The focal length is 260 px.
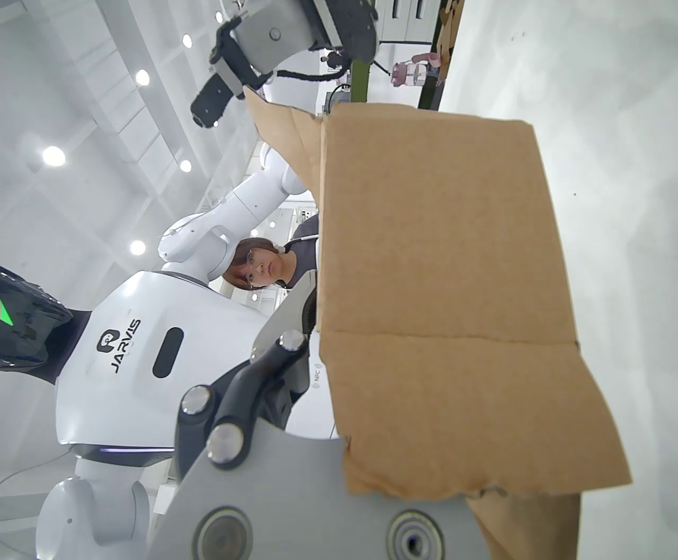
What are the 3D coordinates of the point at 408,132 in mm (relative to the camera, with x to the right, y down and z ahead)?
(28, -48, 86)

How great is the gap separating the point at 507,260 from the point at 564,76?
0.263m

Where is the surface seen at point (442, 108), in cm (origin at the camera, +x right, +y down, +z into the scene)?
(22.1, -31.0, 46.8)

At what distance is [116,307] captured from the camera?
1.225 feet

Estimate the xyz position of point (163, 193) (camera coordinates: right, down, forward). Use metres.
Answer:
(-3.037, -1.394, 4.597)

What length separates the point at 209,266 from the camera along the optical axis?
21.00 inches

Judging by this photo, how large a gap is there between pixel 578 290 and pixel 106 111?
5360 mm

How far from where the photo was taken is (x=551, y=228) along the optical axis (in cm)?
7.7

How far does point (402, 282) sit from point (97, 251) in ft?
16.603

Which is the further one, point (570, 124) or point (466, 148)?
point (570, 124)

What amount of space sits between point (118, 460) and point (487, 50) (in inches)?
29.72

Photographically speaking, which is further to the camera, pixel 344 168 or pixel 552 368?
pixel 344 168

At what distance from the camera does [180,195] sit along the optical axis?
16.343 ft

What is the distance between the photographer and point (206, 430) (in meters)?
0.064

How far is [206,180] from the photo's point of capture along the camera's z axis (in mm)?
5504

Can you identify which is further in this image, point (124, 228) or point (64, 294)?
point (124, 228)

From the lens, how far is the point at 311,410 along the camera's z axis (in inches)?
15.44

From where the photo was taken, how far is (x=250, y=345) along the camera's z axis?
0.407m

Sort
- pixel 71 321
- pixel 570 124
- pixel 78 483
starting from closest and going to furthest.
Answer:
1. pixel 570 124
2. pixel 78 483
3. pixel 71 321

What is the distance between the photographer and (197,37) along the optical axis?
14.816ft

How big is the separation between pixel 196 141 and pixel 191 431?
6220 millimetres

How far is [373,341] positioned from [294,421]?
1.307 feet

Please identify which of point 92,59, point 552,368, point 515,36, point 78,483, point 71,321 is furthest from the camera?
point 92,59
